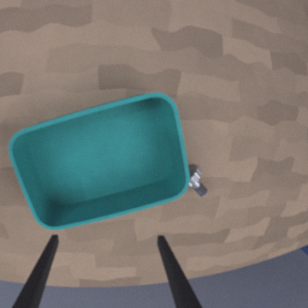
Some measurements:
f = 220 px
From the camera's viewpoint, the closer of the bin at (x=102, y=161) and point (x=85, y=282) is the bin at (x=102, y=161).
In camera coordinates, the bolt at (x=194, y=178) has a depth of 30.6 cm.
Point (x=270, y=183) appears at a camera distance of 39.6 cm.
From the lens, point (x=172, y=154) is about 31.1 cm away.
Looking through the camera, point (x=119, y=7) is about 26.0 cm away.
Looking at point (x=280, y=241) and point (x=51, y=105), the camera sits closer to point (x=51, y=105).
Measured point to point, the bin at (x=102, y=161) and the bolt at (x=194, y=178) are 13.2 cm apart.
